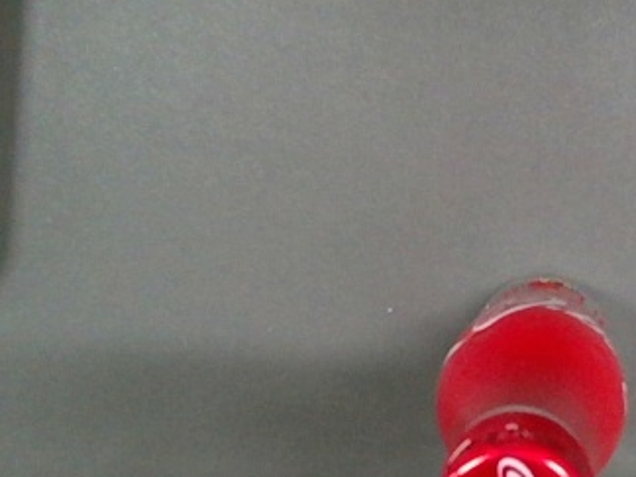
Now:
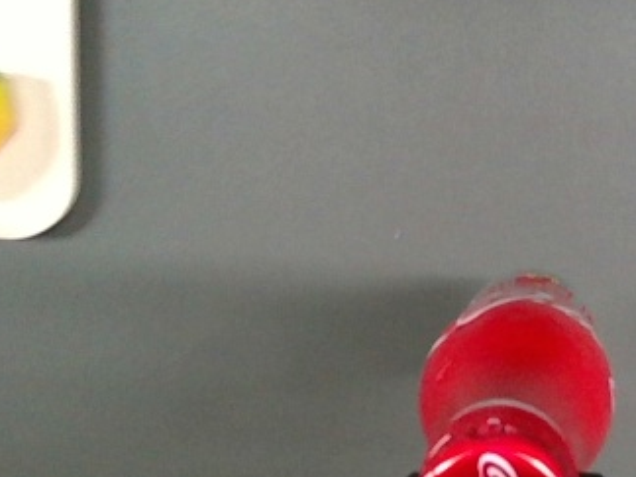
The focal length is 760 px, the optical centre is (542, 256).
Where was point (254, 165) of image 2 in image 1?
[207, 216]
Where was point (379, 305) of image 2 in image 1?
[365, 402]
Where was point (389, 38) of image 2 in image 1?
[387, 54]
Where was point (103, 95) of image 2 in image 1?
[18, 124]
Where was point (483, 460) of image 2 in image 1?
moved
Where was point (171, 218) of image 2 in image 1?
[97, 284]
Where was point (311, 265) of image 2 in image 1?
[276, 348]
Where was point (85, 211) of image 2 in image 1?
out of view
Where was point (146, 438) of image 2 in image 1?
out of view
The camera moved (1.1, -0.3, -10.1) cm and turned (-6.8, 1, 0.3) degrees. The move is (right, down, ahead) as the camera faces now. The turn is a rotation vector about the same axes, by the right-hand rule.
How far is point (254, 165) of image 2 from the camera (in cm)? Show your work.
Match in image 1: (207, 216)
Lens distortion: small
Without the rotation = (207, 216) rotated by (6.8, -1, -0.3) degrees = (186, 126)
Disparity in x = 186 - 254 = -68 px
Pixels from centre = 186 - 542 = -356 px
Depth = (focal length · move right - pixels from centre · move ahead) / disparity = (760 · 1.1 - (-356) · (-10.1)) / (-68) = (836 - 3595.6) / (-68) = -2759.6 / (-68) = 40.6 cm
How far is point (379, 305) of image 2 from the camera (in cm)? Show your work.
Match in image 1: (365, 402)
Lens distortion: small
Without the rotation = (365, 402) rotated by (6.8, -1, -0.3) degrees = (354, 311)
Disparity in x = 354 - 379 = -25 px
Pixels from centre = 354 - 542 = -188 px
Depth = (focal length · move right - pixels from centre · move ahead) / disparity = (760 · 1.1 - (-188) · (-10.1)) / (-25) = (836 - 1898.8) / (-25) = -1062.8 / (-25) = 42.5 cm
